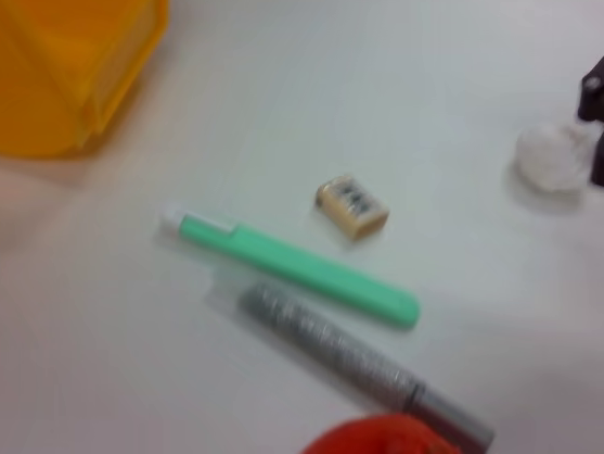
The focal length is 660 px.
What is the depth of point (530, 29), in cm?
48.7
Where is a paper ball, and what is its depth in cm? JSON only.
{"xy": [553, 159], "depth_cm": 36.0}
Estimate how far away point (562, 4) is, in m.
0.517
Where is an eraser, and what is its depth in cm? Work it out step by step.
Location: (352, 204)
Edges: (326, 182), (375, 231)
Size in pixels = sqrt((375 - 326)^2 + (231 - 182)^2) = 69 px
True size ≈ 3.5 cm
Depth = focal length * true size / size in pixels = 660 * 3.5 / 69 = 33.5 cm
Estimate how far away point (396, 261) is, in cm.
32.4
